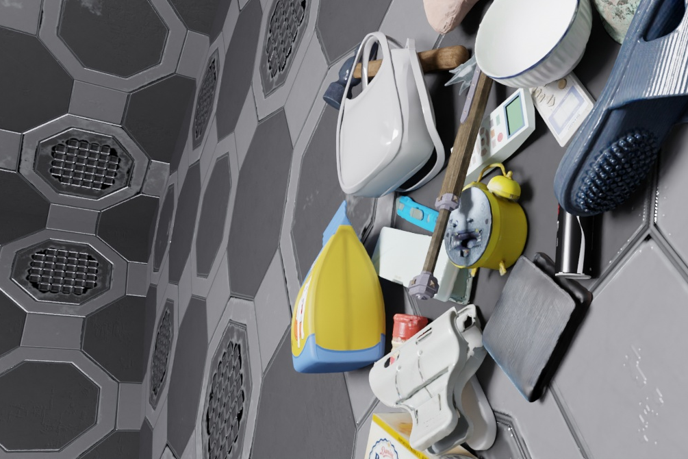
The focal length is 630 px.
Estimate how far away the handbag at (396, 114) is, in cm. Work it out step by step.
Opposite edges: (379, 31), (379, 197)
True size ≈ 21.9 cm
Apparent size = 197 - 31 = 166 px
Depth = focal length × true size / apparent size = 630 × 21.9 / 166 = 83.1 cm
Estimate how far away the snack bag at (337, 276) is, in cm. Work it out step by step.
Opposite edges: (345, 200), (344, 372)
True size ≈ 23.0 cm
Apparent size = √((345 - 344)² + (372 - 200)²) = 172 px
Depth = focal length × true size / apparent size = 630 × 23.0 / 172 = 84.2 cm
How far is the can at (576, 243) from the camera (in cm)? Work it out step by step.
Opposite edges: (575, 215), (573, 279)
True size ≈ 5.5 cm
Apparent size = √((575 - 573)² + (279 - 215)²) = 64 px
Depth = focal length × true size / apparent size = 630 × 5.5 / 64 = 54.1 cm
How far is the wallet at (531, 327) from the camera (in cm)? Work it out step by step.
Opposite edges: (575, 281), (517, 389)
True size ≈ 11.4 cm
Apparent size = √((575 - 517)² + (389 - 281)²) = 123 px
Depth = focal length × true size / apparent size = 630 × 11.4 / 123 = 58.4 cm
